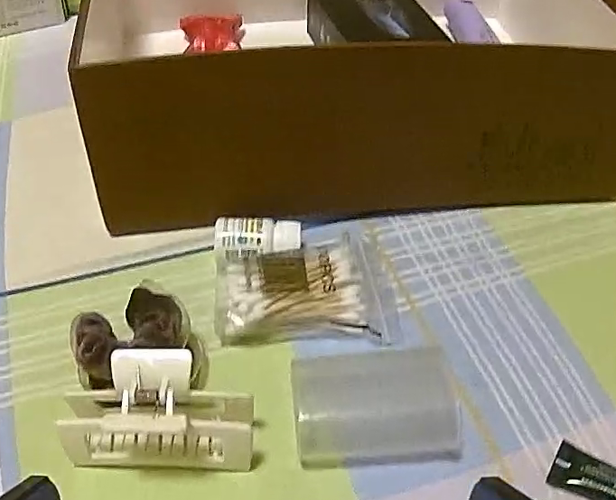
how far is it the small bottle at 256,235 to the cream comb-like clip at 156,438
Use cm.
about 13.4 centimeters

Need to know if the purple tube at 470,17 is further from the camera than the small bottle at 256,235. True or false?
true

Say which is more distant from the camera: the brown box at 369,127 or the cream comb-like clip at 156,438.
the brown box

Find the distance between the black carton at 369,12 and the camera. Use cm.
about 50.0 centimeters

